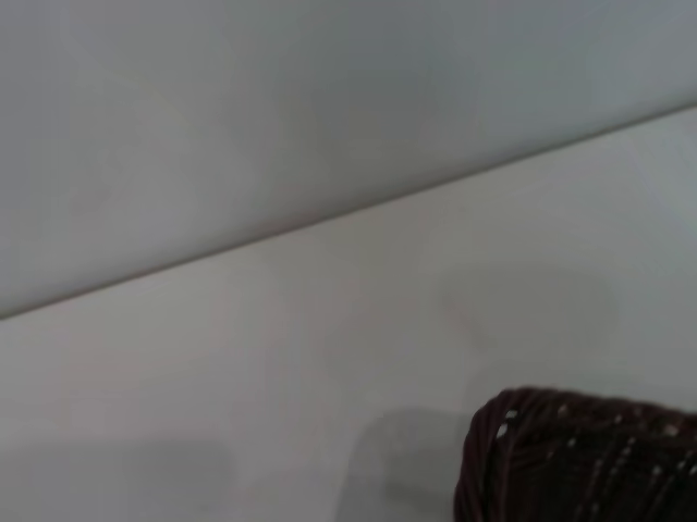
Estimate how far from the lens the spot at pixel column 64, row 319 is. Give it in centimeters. The spot at pixel column 64, row 319 lies at roughly 35.8 cm from the camera.
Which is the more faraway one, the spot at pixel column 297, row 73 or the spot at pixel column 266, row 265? From the camera's viewpoint, the farther of the spot at pixel column 297, row 73 and the spot at pixel column 266, row 265 is the spot at pixel column 266, row 265.
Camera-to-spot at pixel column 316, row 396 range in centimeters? The picture puts the spot at pixel column 316, row 396 at a depth of 34.6 cm.
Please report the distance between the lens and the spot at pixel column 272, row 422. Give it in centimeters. In camera coordinates, the spot at pixel column 272, row 422 has a depth of 33.6 cm.
